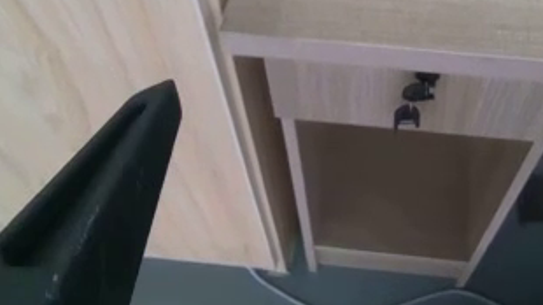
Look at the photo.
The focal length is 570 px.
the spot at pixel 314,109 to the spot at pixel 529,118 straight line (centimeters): 21
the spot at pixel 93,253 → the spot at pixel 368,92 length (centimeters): 44
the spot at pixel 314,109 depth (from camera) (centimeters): 56
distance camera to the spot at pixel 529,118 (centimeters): 52
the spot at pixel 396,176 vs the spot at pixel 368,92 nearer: spot at pixel 368,92
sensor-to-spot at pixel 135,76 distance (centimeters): 57
